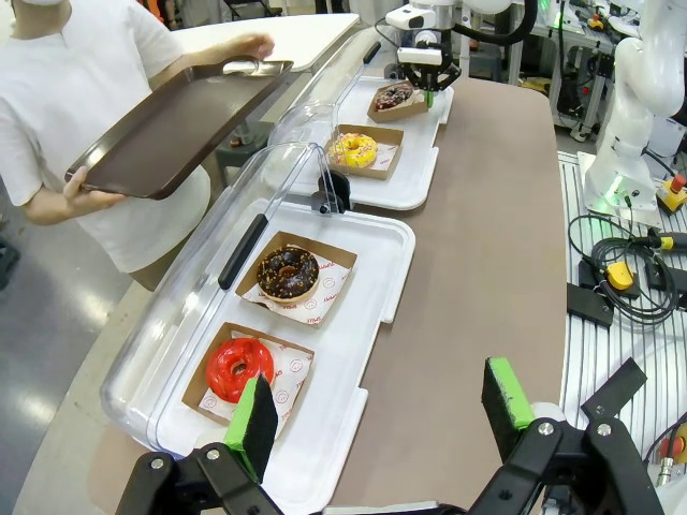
Between the spot at (586, 148) and the red donut at (238, 368), the one lying at greater depth is the spot at (586, 148).
The distance from the camera to the spot at (434, 394) is forty-seven centimetres.
Out of the spot at (217, 222) and the spot at (231, 325), the one further from the camera is the spot at (231, 325).
The straight-line distance between the spot at (217, 222) and the red donut at (238, 368) is nineteen centimetres.
